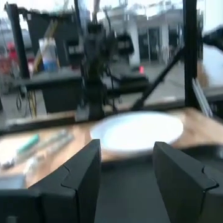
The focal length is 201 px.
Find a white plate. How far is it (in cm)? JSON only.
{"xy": [138, 129], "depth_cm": 62.3}
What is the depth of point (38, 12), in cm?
110.7
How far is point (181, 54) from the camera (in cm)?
70.3
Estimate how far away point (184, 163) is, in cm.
7.5
